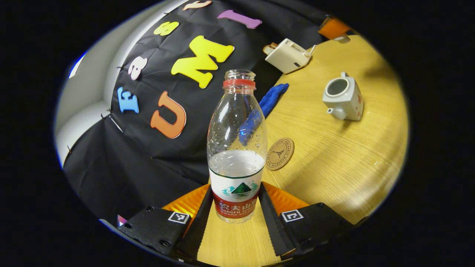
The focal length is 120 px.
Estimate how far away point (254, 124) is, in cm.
9.3
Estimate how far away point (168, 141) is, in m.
0.635
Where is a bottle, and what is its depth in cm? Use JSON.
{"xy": [236, 147], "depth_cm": 9.1}
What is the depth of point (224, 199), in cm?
10.3
